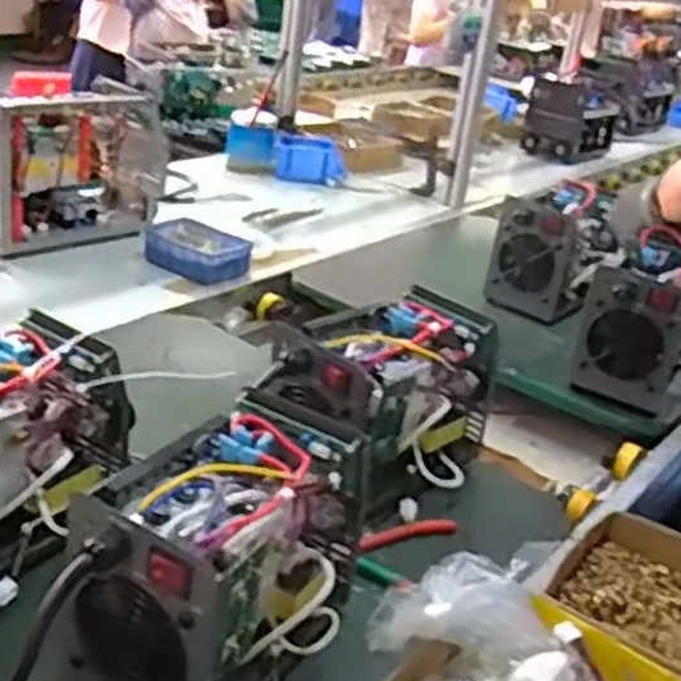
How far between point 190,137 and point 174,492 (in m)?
1.535

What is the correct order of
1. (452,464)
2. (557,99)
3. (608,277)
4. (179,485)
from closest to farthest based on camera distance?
(179,485)
(452,464)
(608,277)
(557,99)

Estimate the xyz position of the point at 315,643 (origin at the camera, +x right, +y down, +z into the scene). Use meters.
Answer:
(-0.018, 0.216, 0.684)

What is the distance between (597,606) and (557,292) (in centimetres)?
63.9

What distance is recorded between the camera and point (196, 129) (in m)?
2.080

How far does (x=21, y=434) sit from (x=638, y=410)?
76.4 cm

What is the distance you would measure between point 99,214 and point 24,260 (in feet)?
0.502

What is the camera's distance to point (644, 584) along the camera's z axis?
823mm

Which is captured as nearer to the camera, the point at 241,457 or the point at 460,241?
the point at 241,457

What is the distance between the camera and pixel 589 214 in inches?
55.73

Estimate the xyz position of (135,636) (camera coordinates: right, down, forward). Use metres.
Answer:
(-0.128, 0.184, 0.589)

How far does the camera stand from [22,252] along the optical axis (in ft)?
4.355

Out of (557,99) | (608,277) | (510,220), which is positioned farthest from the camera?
(557,99)

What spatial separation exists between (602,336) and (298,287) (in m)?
0.464

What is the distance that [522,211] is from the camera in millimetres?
1335

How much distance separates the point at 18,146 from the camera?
126.5cm

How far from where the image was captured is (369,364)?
0.836 m

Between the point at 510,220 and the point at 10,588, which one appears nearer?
the point at 10,588

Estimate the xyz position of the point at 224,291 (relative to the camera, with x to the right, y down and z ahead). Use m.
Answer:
(-0.166, -0.071, 1.339)

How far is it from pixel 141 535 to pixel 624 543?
48.0 cm

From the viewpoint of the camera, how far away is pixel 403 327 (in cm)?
90.8

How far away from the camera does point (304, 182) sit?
185.5cm

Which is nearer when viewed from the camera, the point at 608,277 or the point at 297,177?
the point at 608,277
